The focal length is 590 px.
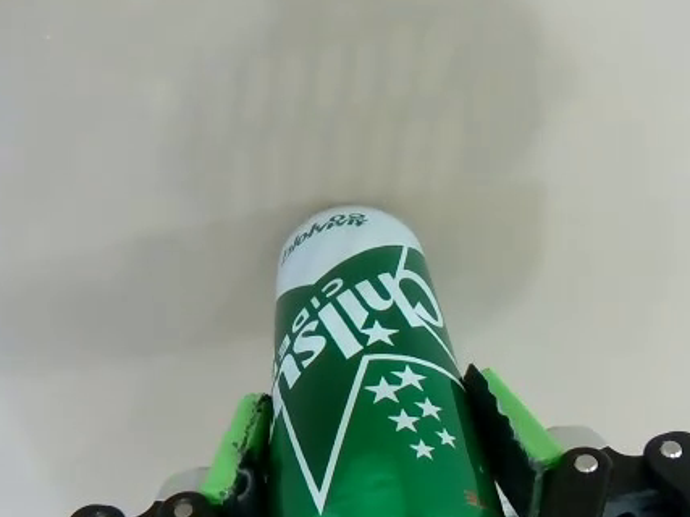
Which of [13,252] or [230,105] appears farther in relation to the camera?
[13,252]

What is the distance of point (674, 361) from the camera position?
24.6 centimetres

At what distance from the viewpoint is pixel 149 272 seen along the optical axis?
0.213 metres

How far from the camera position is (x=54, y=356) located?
9.13 inches

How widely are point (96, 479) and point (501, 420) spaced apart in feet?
0.791

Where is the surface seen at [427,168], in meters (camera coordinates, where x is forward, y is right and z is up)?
(0.197, 0.028, 0.031)

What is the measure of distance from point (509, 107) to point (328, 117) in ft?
0.199

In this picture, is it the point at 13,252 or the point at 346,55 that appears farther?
the point at 13,252

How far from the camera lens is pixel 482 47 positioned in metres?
0.177

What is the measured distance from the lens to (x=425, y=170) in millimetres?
197

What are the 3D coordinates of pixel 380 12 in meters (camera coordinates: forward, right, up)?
(0.171, 0.011, 0.076)

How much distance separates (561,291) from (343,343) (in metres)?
0.125

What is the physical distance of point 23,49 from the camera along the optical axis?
0.168 metres

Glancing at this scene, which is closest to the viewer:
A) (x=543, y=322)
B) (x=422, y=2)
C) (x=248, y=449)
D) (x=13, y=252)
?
(x=248, y=449)

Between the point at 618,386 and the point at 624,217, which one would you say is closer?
the point at 624,217

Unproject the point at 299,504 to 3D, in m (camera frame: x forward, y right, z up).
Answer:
(0.102, -0.008, -0.046)

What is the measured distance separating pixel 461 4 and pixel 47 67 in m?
0.137

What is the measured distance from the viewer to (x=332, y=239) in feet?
0.576

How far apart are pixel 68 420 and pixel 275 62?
19.3 cm

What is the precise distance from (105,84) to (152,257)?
2.62 inches

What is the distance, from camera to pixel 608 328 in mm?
235

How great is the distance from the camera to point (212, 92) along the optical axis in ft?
0.594

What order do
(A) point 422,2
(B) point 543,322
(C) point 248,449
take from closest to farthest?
(C) point 248,449
(A) point 422,2
(B) point 543,322
